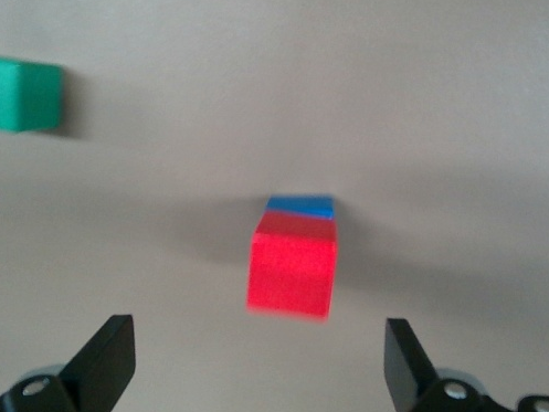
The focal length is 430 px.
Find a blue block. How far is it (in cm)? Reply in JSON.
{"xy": [302, 204], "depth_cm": 32.2}
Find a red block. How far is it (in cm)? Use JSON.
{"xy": [292, 271], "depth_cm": 25.5}
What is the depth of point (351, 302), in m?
0.357
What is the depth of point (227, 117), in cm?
33.5
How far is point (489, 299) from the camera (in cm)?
34.8
